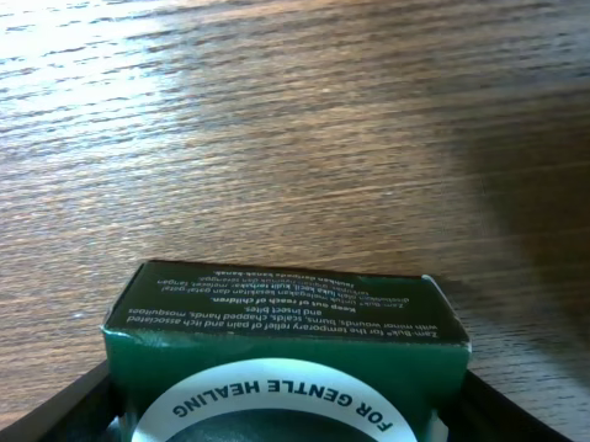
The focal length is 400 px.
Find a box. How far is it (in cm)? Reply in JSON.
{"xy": [262, 353], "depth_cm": 7.0}
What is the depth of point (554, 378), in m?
0.10
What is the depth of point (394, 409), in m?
0.07
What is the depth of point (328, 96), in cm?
7.7
